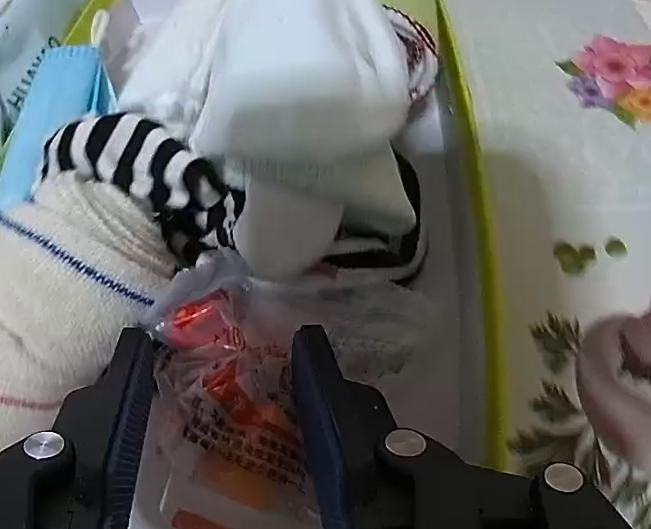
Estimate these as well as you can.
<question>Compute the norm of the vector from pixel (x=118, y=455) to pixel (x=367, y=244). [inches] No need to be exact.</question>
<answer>3 inches</answer>
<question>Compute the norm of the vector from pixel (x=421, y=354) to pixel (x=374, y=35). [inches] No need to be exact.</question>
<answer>3 inches</answer>
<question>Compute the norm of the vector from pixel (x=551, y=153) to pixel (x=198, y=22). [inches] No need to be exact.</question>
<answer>6 inches</answer>
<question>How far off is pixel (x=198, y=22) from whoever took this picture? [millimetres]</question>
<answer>202 millimetres</answer>
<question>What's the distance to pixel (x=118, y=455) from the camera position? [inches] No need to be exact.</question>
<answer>3 inches</answer>
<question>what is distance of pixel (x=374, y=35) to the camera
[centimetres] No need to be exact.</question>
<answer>10 centimetres</answer>
